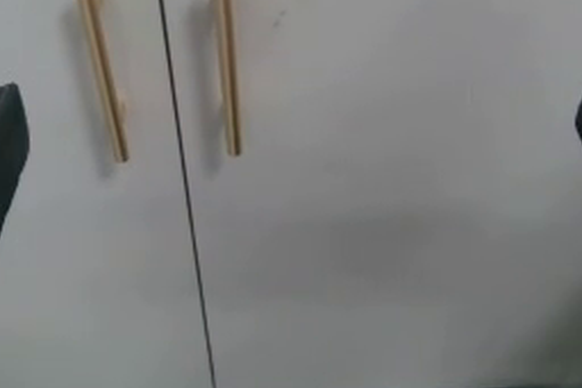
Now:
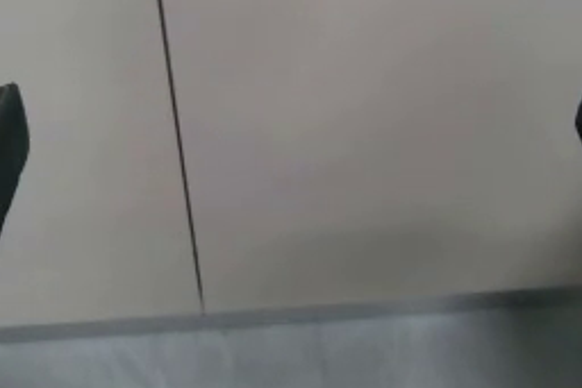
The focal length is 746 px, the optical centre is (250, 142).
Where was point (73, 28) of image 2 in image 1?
[122, 229]
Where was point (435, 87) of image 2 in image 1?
[407, 258]
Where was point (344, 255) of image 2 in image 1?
[335, 367]
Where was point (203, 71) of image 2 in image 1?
[222, 253]
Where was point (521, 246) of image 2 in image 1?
[483, 359]
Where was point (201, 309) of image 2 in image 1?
out of view
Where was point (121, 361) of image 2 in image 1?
out of view
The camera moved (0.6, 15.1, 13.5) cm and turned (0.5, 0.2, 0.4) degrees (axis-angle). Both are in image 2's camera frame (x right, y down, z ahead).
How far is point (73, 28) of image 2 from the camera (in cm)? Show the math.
Same point in image 1: (122, 229)
Lens distortion: small
Corrected for the turn = (122, 229) rotated by (-0.5, -0.2, -0.4) degrees = (120, 237)
Parallax in y = 237 − 28 = 209 px
Pixels from centre = 237 − 142 = 95 px
Depth = (focal length × move down − pixels from centre × move ahead) ÷ parallax = (746 × 15.1 − 95 × 13.5) ÷ 209 = (11264.6 − 1282.5) ÷ 209 = 9982.1 ÷ 209 = 47.8 cm
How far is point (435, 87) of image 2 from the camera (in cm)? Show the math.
Same point in image 1: (407, 258)
Lens distortion: small
Corrected for the turn = (407, 258) rotated by (-0.5, -0.2, -0.4) degrees = (405, 263)
Parallax in y = 263 − 87 = 176 px
Pixels from centre = 263 − 142 = 121 px
Depth = (focal length × move down − pixels from centre × move ahead) ÷ parallax = (746 × 15.1 − 121 × 13.5) ÷ 176 = (11264.6 − 1633.5) ÷ 176 = 9631.1 ÷ 176 = 54.7 cm
